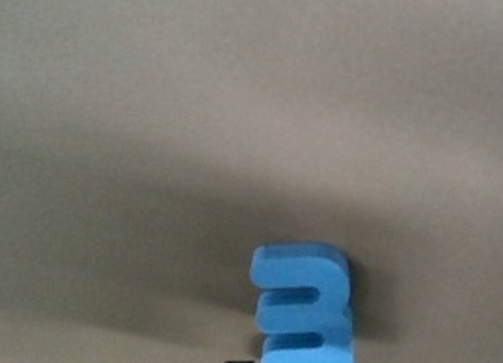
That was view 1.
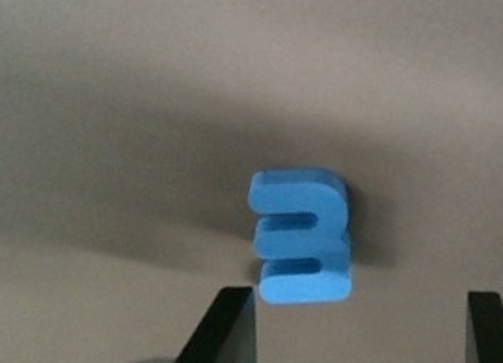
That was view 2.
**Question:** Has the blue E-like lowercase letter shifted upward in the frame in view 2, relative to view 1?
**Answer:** yes

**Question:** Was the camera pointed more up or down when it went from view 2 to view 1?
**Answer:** up

